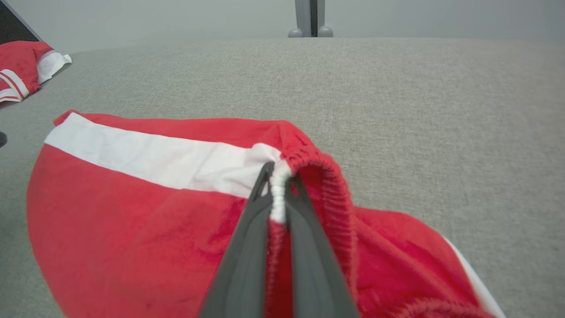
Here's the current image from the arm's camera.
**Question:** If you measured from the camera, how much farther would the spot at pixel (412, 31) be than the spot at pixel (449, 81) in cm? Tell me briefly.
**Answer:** Close to 29.6 cm.

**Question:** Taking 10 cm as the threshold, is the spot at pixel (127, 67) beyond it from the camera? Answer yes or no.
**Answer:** Yes

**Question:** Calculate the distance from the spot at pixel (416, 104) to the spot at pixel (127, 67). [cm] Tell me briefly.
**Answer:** Approximately 37.4 cm.

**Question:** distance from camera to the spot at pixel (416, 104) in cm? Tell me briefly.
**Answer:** That's 18.3 cm.

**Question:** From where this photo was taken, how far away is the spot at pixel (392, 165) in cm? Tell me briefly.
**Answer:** It's about 15.1 cm away.

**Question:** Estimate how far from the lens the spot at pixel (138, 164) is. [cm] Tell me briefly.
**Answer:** It's about 17.3 cm away.

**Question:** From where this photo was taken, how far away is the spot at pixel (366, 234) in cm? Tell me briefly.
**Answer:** About 10.9 cm.

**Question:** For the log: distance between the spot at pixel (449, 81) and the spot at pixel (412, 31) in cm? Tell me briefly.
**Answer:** I get 39.8 cm.

